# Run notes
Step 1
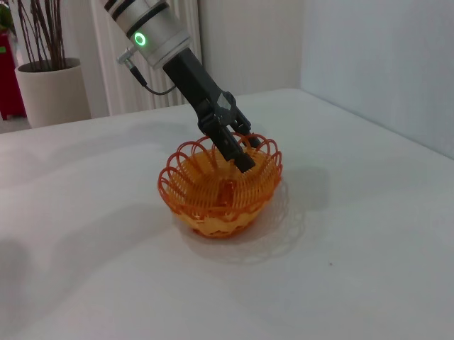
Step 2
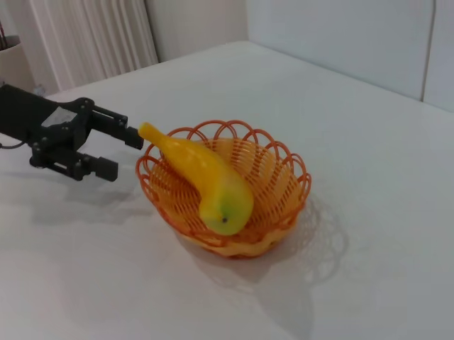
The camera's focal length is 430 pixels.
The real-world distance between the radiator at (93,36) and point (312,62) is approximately 49.0 inches.
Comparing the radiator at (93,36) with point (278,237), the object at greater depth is the radiator at (93,36).
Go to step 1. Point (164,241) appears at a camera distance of 16.2 inches.
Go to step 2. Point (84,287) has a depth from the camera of 12.9 inches.
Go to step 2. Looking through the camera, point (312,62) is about 26.4 inches away.
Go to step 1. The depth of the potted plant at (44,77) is 77.3 inches.
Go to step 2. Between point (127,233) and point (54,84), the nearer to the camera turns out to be point (127,233).
